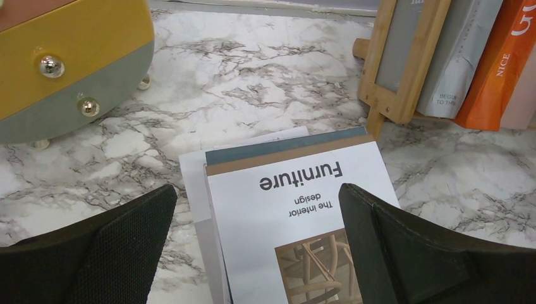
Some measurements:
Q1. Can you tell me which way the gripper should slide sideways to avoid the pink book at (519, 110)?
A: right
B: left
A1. B: left

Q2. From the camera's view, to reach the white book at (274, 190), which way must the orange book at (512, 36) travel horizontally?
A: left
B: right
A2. A: left

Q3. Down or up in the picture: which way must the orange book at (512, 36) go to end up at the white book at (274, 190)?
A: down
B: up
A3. A: down

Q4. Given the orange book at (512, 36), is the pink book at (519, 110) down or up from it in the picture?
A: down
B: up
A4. A: down

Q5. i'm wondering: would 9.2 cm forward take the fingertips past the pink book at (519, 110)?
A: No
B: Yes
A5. A: No

